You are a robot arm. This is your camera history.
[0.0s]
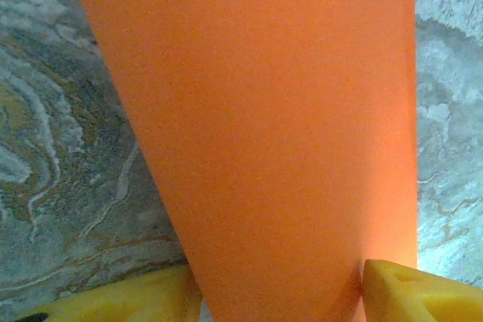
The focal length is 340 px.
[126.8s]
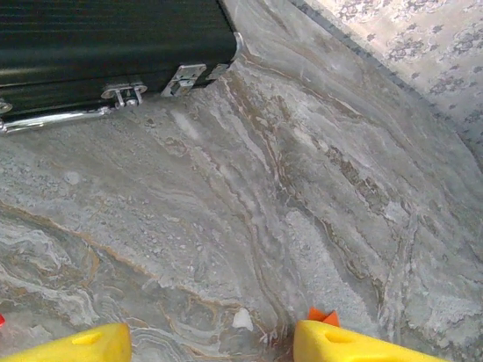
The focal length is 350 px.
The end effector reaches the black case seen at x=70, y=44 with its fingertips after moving three inches left, three inches up and six inches forward.
